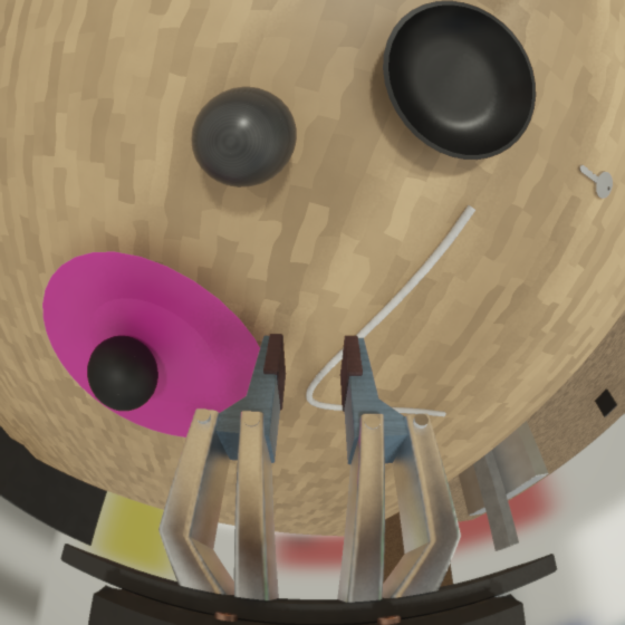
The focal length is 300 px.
If I'm looking through this camera, how far away is the ball at column 243, row 136? Give it in centimetres. Answer in JSON.
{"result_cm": 11.8}
In the actual world, the ball at column 243, row 136 is how far from the plate at column 161, row 318? Give it in centimetres. Answer in JSON.
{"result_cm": 18.6}
Camera-to-point column 67, row 467 range? Give it in centimetres. Answer in JSON.
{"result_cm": 58.5}
Depth to the bowl at column 459, row 79, please. Give it in centimetres. Answer in JSON.
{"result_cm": 13.4}
How far off is the key at column 599, row 181 from whoever took this picture? Give it in centimetres. Answer in JSON.
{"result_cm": 15.8}
Between the bowl at column 459, row 79 and the key at column 599, row 181, how far is it? Give it in centimetres. Answer in JSON.
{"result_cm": 15.7}
